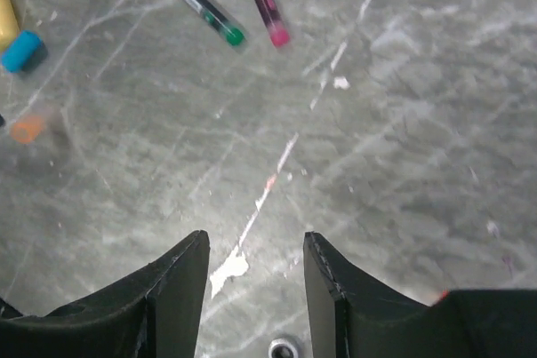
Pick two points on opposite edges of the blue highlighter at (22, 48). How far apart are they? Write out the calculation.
Actual span ≈ 3.2 cm
Edges: (5, 69), (34, 34)
Apparent span = sqrt((34 - 5)^2 + (69 - 34)^2) = 45 px
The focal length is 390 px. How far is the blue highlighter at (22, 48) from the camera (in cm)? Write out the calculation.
Depth = focal length * actual span / apparent span = 390 * 3.2 / 45 = 27.7 cm
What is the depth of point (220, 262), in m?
0.244
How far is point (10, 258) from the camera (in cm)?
29.1
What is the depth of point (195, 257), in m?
0.124
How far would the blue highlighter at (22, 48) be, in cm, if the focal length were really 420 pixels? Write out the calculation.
Depth = focal length * actual span / apparent span = 420 * 3.2 / 45 = 29.9 cm
